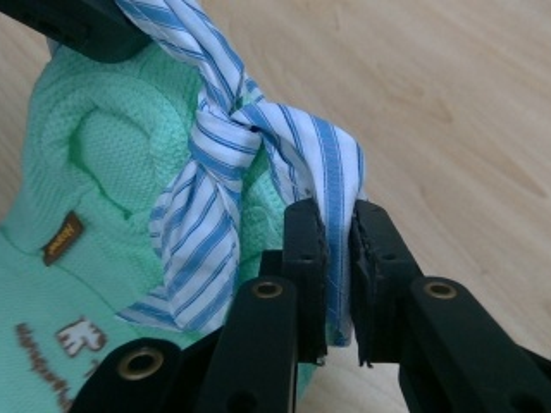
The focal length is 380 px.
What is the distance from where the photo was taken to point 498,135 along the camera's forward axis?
222mm

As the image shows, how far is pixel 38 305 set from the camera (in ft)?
0.496

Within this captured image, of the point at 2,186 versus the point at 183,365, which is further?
the point at 2,186

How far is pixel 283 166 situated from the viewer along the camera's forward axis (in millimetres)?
90

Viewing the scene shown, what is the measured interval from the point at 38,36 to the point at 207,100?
235mm

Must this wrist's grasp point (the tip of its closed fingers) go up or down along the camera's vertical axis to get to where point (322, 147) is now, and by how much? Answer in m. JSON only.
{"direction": "up", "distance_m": 0.019}

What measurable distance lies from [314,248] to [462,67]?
22.4 centimetres

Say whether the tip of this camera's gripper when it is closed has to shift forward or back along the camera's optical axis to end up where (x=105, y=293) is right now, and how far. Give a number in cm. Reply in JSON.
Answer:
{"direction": "forward", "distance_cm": 4.0}

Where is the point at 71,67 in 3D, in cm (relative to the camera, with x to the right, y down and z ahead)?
(-6.0, -4.1, 11.4)

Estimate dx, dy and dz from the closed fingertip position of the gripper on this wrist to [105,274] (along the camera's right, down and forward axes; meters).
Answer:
(-0.082, 0.020, 0.038)

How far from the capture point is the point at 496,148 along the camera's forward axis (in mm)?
219

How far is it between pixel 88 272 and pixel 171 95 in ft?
0.275

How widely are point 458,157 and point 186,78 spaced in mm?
176

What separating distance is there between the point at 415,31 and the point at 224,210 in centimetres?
22.3

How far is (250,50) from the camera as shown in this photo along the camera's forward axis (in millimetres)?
249

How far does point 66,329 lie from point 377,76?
217mm

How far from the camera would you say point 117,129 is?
11.9 centimetres

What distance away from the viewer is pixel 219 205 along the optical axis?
3.77 inches

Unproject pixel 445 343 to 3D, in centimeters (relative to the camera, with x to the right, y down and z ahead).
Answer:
(2.5, 2.0, 5.3)

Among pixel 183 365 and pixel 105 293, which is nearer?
pixel 183 365

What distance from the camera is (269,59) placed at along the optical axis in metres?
0.246

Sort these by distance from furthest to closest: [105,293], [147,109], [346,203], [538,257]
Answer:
[538,257] → [105,293] → [147,109] → [346,203]

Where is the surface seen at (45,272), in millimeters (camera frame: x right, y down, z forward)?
(-92, 27, 156)

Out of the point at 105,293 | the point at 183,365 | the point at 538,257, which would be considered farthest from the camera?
the point at 538,257

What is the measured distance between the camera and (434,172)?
8.53 inches

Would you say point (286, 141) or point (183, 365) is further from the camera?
point (286, 141)

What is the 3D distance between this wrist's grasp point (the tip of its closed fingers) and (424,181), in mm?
128
